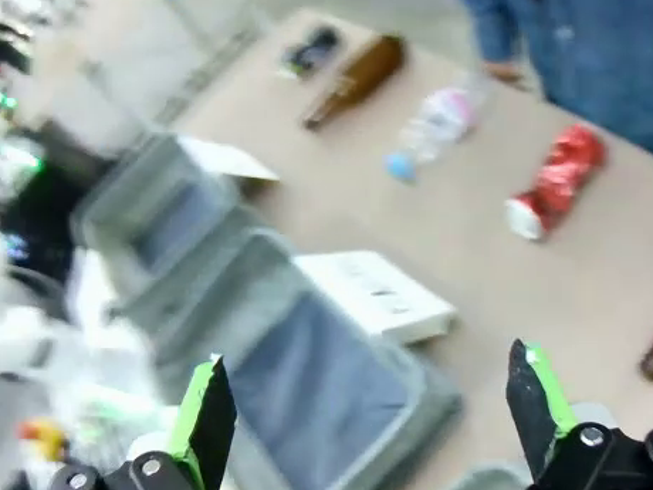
what depth is pixel x=136, y=98 at
Give it in cm. Return JSON.
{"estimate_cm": 202.4}
Pixel x=183, y=85 and pixel x=490, y=331: distance, in cm? Return JSON.
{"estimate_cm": 204.6}
Pick the farther one: pixel x=571, y=88 or pixel x=490, y=331. Return JSON.
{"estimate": "pixel x=571, y=88"}
Identify whichever of pixel x=183, y=85 and pixel x=484, y=85 lies farther from the camera. Return JSON.
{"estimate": "pixel x=183, y=85"}
For this image, is pixel x=124, y=381 less than 50 centimeters away from the camera? Return JSON.
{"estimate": false}
Does pixel x=445, y=176 fall at a range of less than 30 centimeters from the camera? Return JSON.
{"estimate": false}
